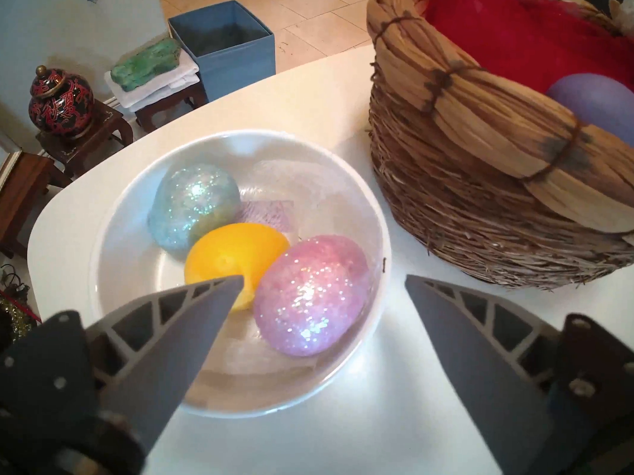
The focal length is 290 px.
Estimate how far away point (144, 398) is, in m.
0.06
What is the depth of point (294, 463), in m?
0.13
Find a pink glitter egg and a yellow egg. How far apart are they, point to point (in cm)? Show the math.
Pink glitter egg: pixel (311, 295), depth ≈ 11.2 cm
Yellow egg: pixel (245, 247), depth ≈ 12.6 cm
Difference across the image ≈ 3.4 cm
Depth difference = 12.6 − 11.2 = 1.4 cm
Total distance = √(difference across the image² + depth difference²) = √(3.4² + 1.4²) = 3.7 cm
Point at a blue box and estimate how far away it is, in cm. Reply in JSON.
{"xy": [226, 40], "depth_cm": 131.7}
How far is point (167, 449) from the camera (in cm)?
12.1
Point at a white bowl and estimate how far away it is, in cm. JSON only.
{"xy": [245, 379], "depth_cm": 11.5}
